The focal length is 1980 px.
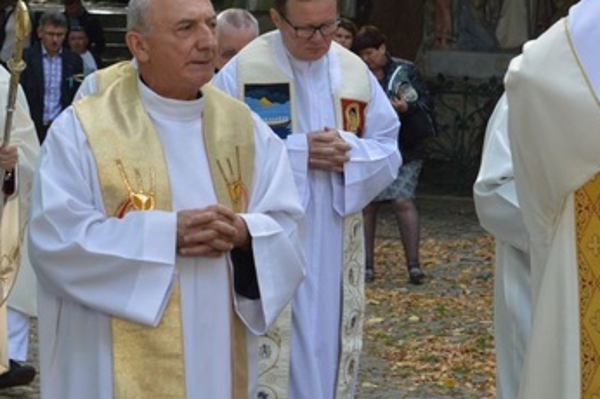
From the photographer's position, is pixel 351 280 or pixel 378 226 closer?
pixel 351 280

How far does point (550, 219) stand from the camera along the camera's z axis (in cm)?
503

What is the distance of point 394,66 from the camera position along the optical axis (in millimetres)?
14616

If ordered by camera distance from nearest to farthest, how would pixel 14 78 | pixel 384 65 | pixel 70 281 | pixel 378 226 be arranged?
1. pixel 70 281
2. pixel 14 78
3. pixel 384 65
4. pixel 378 226

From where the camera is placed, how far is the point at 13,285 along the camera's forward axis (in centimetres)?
1004

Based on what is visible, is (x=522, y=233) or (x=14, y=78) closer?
(x=522, y=233)

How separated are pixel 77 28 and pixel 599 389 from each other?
14.9 m

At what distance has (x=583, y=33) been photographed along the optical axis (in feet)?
15.7

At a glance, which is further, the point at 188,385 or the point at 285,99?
the point at 285,99

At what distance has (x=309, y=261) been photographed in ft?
23.7

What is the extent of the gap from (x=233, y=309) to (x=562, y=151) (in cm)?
102

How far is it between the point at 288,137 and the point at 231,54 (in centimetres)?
141

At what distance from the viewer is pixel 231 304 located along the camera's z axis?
5282 mm

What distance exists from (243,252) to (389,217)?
14.4m

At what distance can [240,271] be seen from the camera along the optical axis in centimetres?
526

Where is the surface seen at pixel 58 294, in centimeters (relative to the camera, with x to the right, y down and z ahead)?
(-63, 25, 515)

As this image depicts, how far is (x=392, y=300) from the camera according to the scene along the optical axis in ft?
45.8

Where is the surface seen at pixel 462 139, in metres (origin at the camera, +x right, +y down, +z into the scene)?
(1.79, -0.66, 21.76)

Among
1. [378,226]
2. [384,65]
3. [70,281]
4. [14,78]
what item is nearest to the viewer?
[70,281]

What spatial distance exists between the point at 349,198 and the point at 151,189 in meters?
2.11

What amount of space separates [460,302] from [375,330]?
51.3 inches

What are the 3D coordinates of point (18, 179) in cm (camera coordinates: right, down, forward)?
(-140, -10, 990)

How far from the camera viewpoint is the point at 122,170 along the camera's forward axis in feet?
17.1
